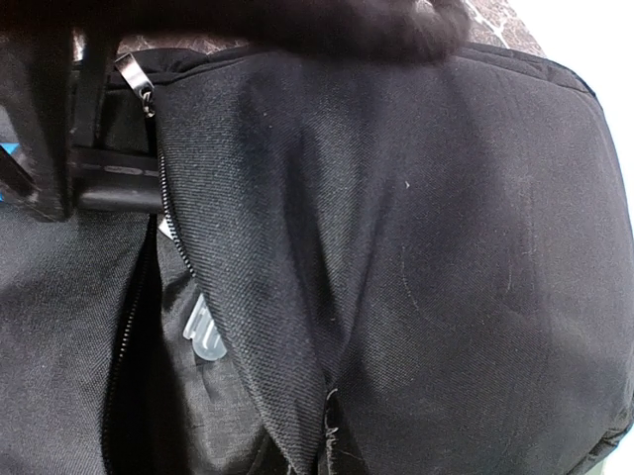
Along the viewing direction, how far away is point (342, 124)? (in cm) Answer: Close to 12.2 cm.
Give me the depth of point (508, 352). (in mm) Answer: Depth: 113 mm.
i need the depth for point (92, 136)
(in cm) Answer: About 10.3 cm from the camera.
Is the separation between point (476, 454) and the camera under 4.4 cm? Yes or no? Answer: No
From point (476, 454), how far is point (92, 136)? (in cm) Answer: approx 19.3 cm
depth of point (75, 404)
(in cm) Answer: Roughly 7.9 cm from the viewpoint.
